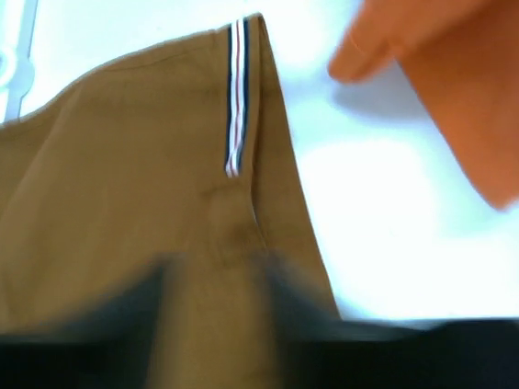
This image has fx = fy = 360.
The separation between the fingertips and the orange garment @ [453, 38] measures 22.6 cm.
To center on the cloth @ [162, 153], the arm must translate left.
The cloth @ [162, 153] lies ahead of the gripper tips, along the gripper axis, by 16.7 cm.
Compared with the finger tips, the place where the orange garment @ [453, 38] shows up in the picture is higher.
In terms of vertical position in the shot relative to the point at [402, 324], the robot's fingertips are further up.
